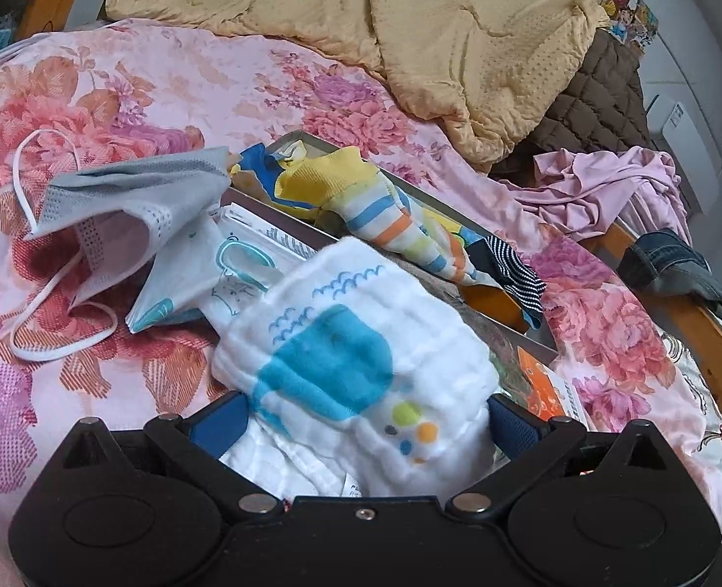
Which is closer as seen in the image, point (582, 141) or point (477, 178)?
point (477, 178)

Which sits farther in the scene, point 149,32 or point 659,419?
point 149,32

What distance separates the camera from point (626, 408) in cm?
30.9

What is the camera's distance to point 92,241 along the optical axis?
0.121 metres

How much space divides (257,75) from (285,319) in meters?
0.612

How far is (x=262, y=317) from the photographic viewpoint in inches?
5.43

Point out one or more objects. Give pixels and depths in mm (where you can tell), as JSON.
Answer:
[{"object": "bunched white muslin cloth", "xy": [356, 365], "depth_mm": 131}, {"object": "grey mask", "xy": [122, 212]}]

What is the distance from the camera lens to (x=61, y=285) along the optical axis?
125 mm

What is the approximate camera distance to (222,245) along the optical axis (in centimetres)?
14.9

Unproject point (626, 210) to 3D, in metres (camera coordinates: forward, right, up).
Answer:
(0.602, 0.551, 0.180)

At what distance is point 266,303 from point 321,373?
3.5cm

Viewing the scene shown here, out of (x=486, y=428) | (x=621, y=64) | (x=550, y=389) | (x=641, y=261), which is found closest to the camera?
(x=486, y=428)

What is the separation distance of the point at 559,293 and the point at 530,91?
2.028 ft

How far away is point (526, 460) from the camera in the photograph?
0.234 feet

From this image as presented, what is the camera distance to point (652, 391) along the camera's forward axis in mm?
330

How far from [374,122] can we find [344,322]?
0.633m

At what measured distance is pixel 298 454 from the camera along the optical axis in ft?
0.421

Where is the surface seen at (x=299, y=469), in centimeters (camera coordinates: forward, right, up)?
(12.6, -2.4, -6.6)
